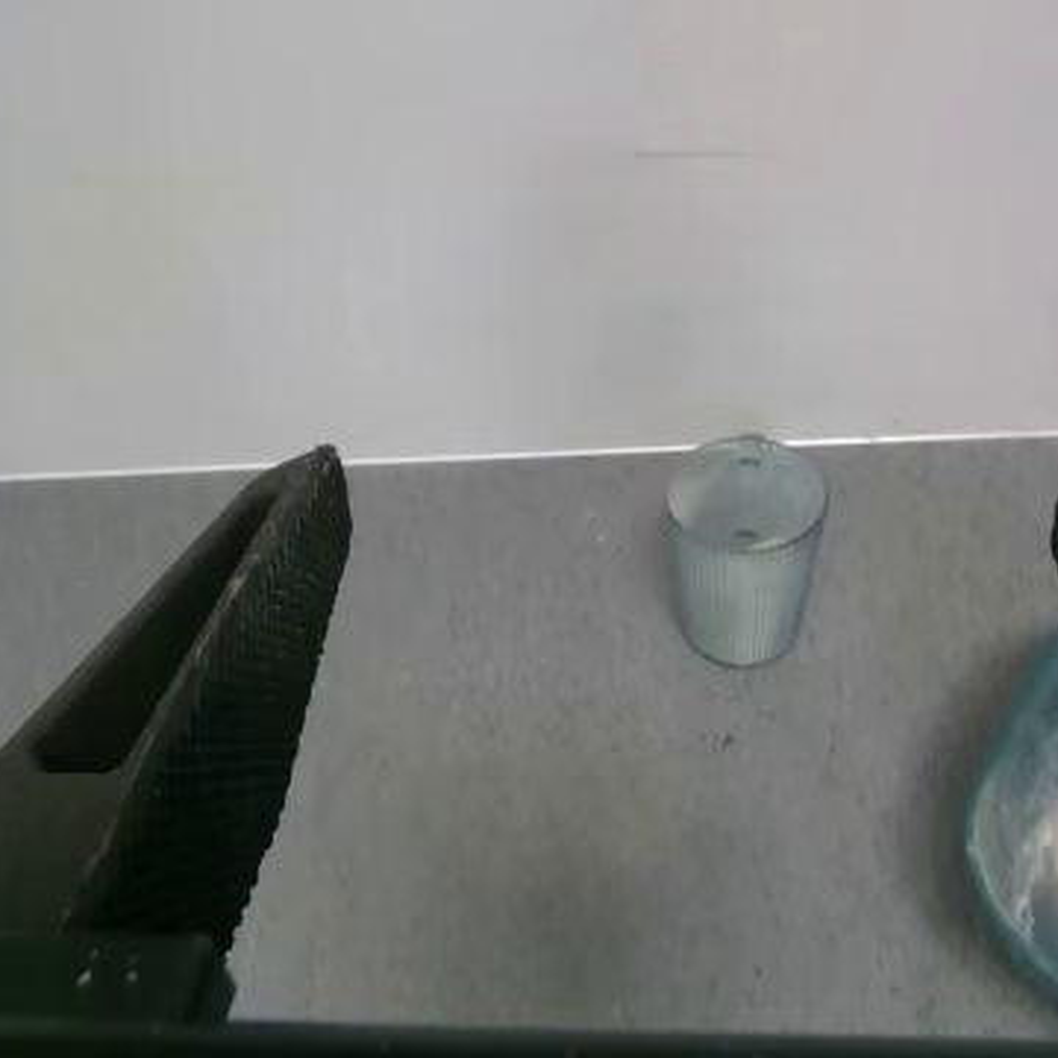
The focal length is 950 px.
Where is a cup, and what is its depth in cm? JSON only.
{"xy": [745, 551], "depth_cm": 46.0}
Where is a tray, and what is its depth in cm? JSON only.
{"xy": [1009, 809], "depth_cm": 43.2}
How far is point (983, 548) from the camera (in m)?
0.59
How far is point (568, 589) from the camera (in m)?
0.59
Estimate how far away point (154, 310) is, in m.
0.61
